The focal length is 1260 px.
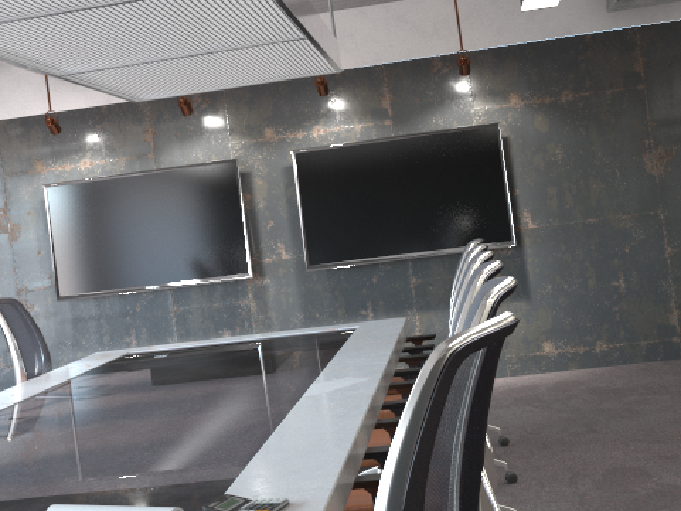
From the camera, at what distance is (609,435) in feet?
23.3

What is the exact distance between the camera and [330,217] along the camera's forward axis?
32.2ft

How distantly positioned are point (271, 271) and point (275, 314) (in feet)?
1.15

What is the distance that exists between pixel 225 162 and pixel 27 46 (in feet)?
14.4

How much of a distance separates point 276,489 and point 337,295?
6.97 metres

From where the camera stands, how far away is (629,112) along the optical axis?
9.70m

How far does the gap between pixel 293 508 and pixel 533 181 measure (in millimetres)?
7283

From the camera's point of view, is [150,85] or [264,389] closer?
[264,389]

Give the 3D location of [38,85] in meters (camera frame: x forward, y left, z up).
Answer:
(10.11, 2.47, 1.39)

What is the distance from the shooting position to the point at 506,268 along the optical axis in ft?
32.3

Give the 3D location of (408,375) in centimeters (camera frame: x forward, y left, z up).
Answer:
(581, -31, -55)

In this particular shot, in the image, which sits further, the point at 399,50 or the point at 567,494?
the point at 399,50

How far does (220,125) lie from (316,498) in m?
7.38

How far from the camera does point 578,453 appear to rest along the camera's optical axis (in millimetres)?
6709

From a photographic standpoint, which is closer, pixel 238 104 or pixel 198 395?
pixel 198 395

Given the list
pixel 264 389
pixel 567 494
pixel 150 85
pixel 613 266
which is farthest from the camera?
pixel 613 266

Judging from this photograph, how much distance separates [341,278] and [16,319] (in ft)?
10.9

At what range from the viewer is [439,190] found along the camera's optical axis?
31.9ft

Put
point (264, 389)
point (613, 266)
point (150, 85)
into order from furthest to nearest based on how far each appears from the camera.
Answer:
point (613, 266) > point (150, 85) > point (264, 389)

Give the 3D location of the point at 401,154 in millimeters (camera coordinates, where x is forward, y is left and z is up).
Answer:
(9747, -467, 779)

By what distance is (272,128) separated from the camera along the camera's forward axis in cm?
996

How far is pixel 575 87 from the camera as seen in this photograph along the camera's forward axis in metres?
9.74

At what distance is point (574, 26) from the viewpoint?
9713 mm
